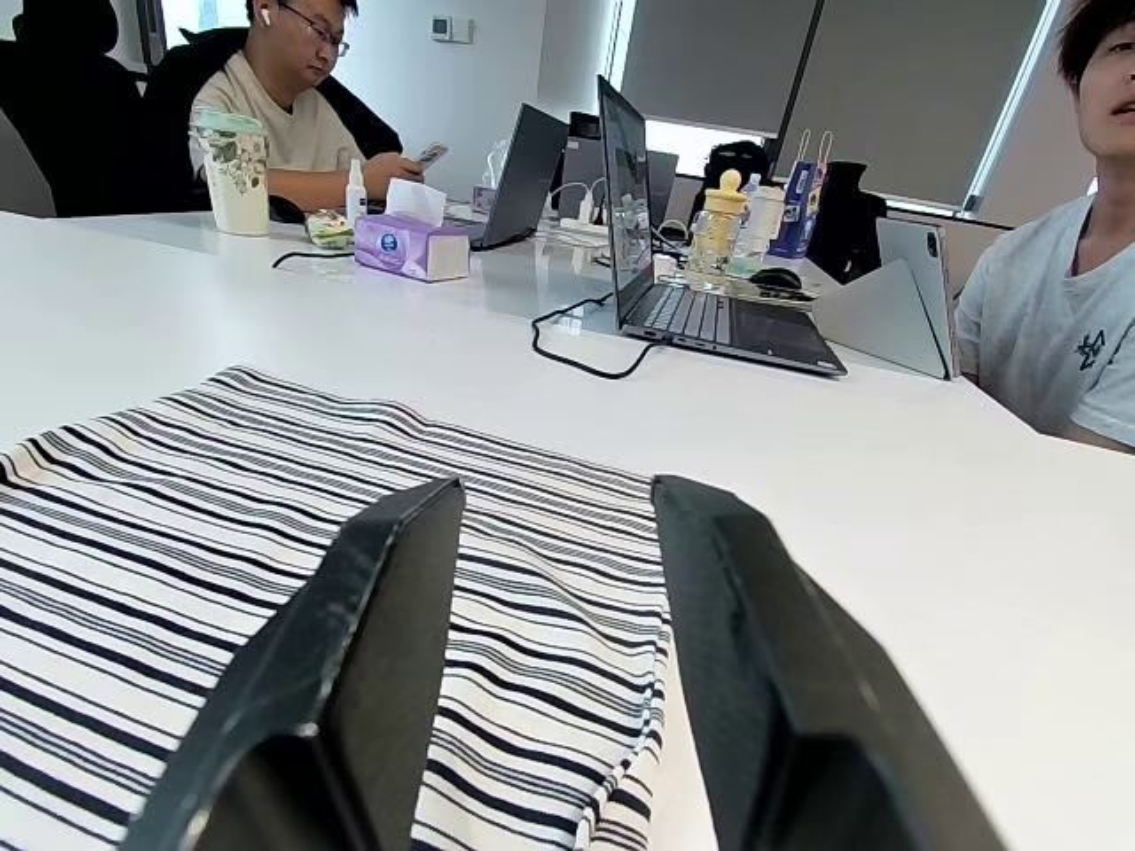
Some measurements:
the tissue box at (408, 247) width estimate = 6.9 centimetres
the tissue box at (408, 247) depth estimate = 70.7 centimetres
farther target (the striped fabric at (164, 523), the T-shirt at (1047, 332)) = the T-shirt
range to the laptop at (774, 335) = 69.7 centimetres
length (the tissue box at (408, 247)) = 15.1 centimetres
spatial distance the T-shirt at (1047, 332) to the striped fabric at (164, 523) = 100.6 centimetres
